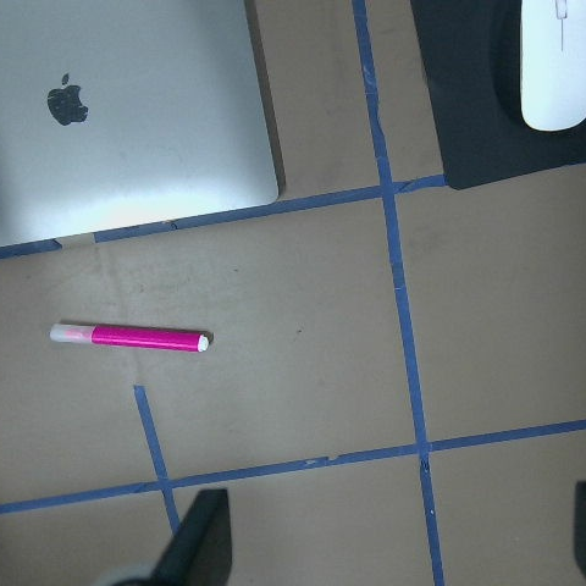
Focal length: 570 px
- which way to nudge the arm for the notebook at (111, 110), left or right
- Left
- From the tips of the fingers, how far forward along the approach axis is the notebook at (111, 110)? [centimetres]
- Approximately 30.9 centimetres
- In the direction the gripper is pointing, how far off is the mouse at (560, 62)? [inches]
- Approximately 11.6 inches
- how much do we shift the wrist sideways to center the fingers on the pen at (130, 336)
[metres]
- Left 0.210 metres
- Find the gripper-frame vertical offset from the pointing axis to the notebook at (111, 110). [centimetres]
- Up 16.9 centimetres
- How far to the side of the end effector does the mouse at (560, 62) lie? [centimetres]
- Right 14.2 centimetres
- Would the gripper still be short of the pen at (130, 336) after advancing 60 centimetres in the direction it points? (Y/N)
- N
